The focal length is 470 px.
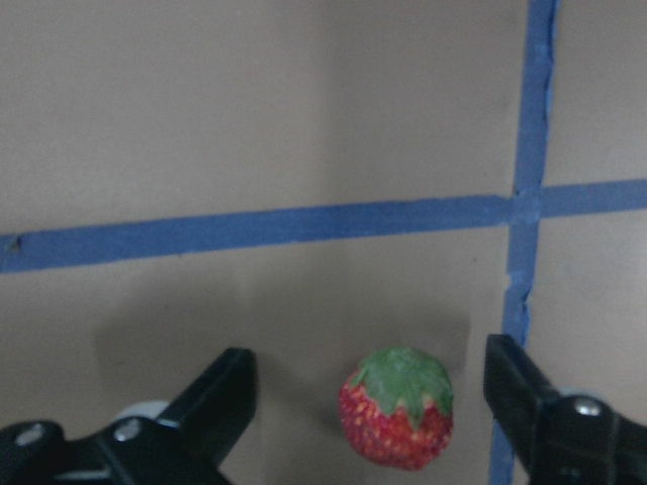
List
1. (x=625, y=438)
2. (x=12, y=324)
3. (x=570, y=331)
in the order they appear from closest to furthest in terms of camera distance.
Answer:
(x=625, y=438) < (x=12, y=324) < (x=570, y=331)

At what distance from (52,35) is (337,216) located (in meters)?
0.079

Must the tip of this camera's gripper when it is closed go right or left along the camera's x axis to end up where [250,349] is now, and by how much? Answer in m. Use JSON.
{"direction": "left", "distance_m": 0.035}

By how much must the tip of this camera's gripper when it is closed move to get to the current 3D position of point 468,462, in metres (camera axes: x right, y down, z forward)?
(0.036, 0.038, 0.005)

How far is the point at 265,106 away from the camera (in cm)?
11.8

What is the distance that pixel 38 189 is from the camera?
0.368ft

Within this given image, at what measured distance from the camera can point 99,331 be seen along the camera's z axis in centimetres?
12.4

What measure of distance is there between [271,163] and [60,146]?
0.049 meters

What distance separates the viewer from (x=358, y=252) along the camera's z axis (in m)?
0.134

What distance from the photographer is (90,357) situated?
12.6cm

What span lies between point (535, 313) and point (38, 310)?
0.144 metres

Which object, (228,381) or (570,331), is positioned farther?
(570,331)

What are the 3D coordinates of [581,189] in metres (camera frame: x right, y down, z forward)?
(0.076, -0.016, 0.144)

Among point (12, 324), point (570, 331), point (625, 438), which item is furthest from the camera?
point (570, 331)

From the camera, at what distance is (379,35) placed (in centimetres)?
11.9

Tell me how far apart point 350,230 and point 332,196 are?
0.037 ft

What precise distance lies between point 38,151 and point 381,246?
0.089 metres

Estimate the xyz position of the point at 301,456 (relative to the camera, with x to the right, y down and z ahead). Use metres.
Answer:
(-0.009, 0.068, 0.148)

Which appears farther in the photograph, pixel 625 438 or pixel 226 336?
pixel 226 336

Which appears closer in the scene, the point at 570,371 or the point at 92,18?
the point at 92,18

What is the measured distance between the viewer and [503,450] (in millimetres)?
166

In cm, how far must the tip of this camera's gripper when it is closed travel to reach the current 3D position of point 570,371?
7.1

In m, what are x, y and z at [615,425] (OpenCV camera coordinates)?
(0.059, 0.038, 0.097)

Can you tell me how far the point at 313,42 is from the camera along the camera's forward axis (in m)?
0.116

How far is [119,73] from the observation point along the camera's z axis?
0.109m

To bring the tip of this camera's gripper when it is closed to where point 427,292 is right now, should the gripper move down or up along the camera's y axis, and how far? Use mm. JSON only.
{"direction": "up", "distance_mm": 23}

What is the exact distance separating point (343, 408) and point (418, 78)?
92mm
